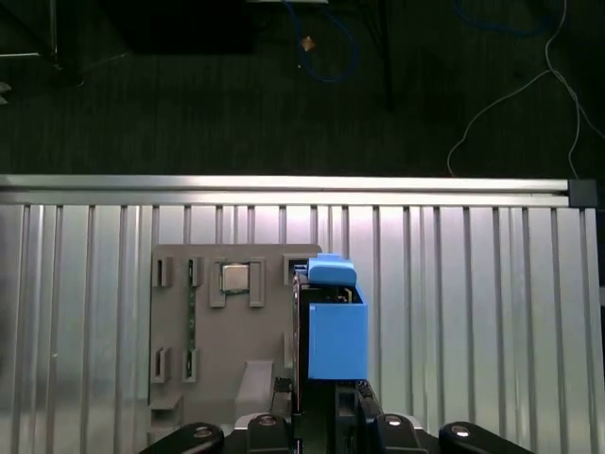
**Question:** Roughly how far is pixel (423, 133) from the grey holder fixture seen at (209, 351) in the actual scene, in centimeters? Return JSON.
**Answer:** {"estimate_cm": 112.9}

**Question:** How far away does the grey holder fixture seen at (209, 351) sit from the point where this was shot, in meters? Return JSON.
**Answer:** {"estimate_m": 0.448}

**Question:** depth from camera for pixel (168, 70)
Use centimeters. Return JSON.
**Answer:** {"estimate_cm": 128.3}

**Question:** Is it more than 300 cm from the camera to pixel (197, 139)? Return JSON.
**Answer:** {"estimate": false}

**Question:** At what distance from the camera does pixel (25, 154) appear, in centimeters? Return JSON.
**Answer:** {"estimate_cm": 125.7}

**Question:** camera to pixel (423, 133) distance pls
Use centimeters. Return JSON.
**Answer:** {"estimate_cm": 131.2}

